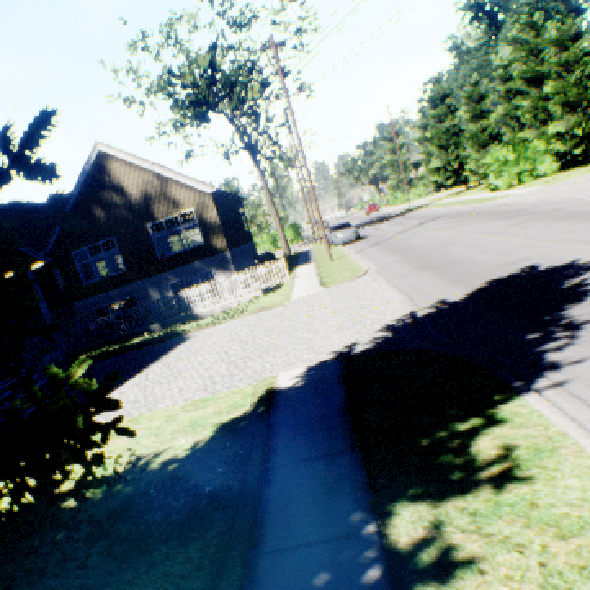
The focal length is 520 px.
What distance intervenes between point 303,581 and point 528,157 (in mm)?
46620

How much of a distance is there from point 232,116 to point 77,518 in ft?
157

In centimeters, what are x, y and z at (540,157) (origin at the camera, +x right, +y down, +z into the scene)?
(1761, -966, 4436)

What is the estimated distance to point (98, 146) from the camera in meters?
29.1

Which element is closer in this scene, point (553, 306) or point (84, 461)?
point (84, 461)

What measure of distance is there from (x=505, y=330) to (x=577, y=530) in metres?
5.80

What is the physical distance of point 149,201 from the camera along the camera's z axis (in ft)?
98.2

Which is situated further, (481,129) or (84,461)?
(481,129)

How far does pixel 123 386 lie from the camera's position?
1432cm

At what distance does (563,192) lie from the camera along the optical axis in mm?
29030

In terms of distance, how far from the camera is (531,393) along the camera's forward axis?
6567mm

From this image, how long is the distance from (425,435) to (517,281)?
7.76 m

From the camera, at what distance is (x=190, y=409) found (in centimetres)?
1019

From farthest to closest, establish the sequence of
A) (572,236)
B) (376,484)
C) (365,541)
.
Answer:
1. (572,236)
2. (376,484)
3. (365,541)

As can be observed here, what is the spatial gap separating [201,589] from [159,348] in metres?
15.5

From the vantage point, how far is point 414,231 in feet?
113

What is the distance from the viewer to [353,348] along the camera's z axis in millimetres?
10992

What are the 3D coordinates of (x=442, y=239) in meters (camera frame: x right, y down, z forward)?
(6.40, -2.29, 25.73)

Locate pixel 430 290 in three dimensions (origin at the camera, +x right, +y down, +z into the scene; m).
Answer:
(3.48, -0.02, 14.89)

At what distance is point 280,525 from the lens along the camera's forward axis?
4.95 m

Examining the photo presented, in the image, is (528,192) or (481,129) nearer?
(528,192)

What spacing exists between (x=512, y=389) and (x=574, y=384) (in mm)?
677

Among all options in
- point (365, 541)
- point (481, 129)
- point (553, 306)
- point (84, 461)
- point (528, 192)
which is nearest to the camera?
point (84, 461)
